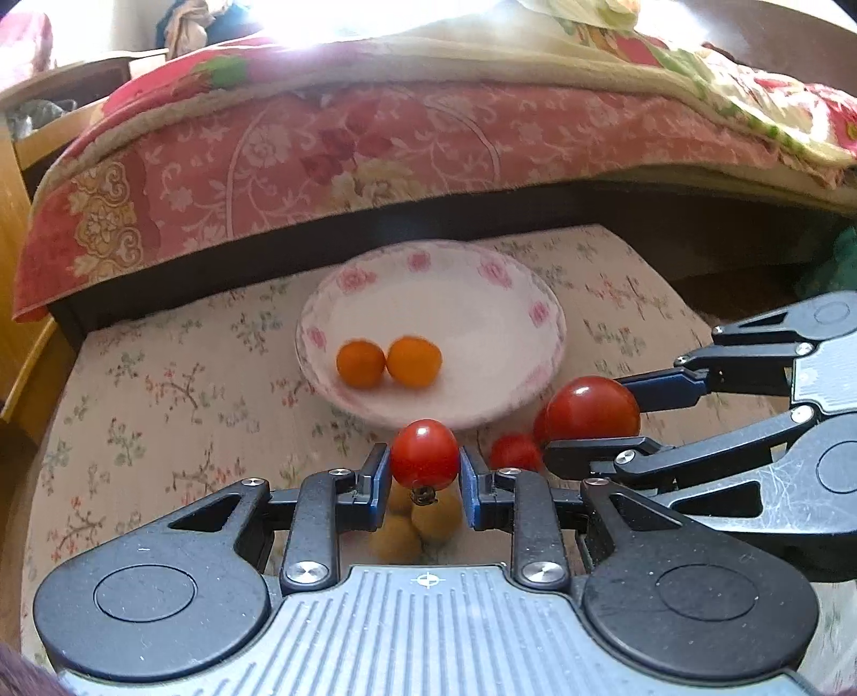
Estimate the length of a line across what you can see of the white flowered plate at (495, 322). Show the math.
Real size ≈ 17.7 cm
Opposite edges: (296, 333), (565, 335)
Apparent size = √((565 - 296)² + (335 - 333)²) = 269 px
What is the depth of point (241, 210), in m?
0.307
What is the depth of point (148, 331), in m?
0.309
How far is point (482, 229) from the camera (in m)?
0.381
